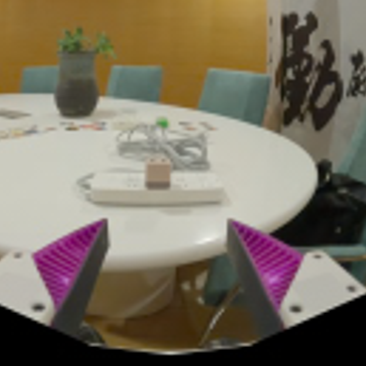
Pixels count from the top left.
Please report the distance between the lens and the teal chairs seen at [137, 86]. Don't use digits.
seventy-two inches

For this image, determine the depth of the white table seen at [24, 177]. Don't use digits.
seventeen inches

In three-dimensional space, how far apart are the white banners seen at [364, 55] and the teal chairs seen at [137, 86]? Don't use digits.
sixty-six inches

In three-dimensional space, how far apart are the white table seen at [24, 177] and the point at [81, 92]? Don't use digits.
twenty-three inches

